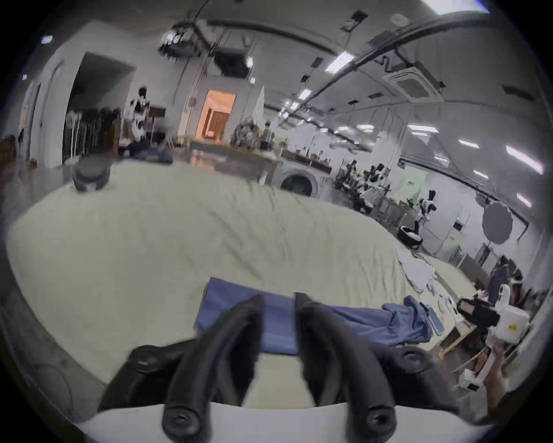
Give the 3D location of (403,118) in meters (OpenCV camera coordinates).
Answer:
(5.488, -4.468, 4.739)

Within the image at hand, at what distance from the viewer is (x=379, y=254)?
0.708 m

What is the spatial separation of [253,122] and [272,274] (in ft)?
4.940

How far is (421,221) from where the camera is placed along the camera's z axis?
10.160 feet

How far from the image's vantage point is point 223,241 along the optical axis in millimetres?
428

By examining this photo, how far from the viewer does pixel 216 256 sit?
1.227ft

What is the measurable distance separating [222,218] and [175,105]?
633.5 centimetres

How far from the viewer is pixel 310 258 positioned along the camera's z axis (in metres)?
0.504

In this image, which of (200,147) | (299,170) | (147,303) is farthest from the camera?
(299,170)

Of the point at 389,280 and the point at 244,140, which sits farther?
the point at 244,140

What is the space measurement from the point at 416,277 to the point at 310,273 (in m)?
0.606

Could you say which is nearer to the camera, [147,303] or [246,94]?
[147,303]

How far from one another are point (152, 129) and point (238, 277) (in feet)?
18.637

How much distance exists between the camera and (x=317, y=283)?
1.358 feet

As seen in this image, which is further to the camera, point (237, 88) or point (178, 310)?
point (237, 88)

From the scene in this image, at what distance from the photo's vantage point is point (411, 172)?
4121 mm

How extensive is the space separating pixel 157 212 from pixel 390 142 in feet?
25.901

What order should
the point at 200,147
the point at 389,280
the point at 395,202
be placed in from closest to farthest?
the point at 389,280, the point at 200,147, the point at 395,202

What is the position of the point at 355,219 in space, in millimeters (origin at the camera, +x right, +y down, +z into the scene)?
(575, -21, 1117)

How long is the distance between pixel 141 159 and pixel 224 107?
6.032 meters

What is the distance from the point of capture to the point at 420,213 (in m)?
3.010

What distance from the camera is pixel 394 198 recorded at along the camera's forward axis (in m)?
4.500

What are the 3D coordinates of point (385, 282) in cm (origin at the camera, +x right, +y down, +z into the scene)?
(41.7, 23.1, 51.1)
